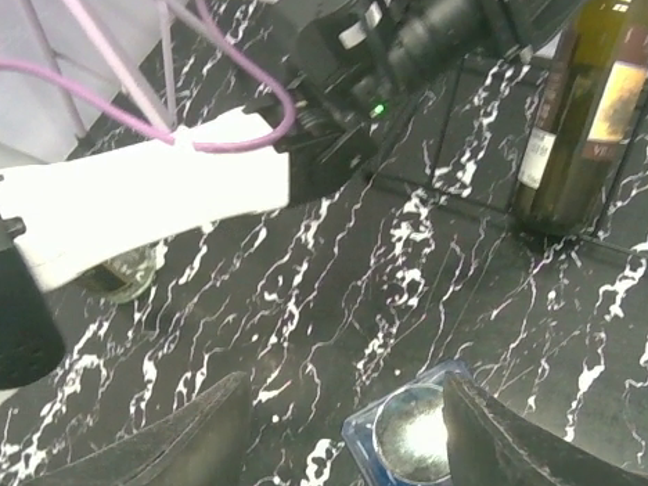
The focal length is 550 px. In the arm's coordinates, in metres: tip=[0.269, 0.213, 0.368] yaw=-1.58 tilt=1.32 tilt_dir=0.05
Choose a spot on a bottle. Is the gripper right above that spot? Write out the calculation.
Bottle: pixel (607, 49)
Spot straight below the gripper: (375, 423)
Gap right in the image ≈ 0.159 m
Gap up in the image ≈ 0.319 m
Image right, in the arm's axes = (cos(yaw), sin(yaw)) = (cos(-1.58), sin(-1.58)) = (-0.009, -1.000)
Image up, in the arm's axes = (-sin(yaw), cos(yaw)) = (1.000, -0.009)
Move = gap right * image right + gap up * image up = 0.159 * (-0.009, -1.000) + 0.319 * (1.000, -0.009) = (0.318, -0.162) m
Target = tip + move = (0.269, 0.213) + (0.318, -0.162) = (0.587, 0.051) m
Distance to move = sqrt(0.318^2 + (-0.162)^2) = 0.357 m
Lined up (within 0.02 m)? 0.357 >= 0.02, so no
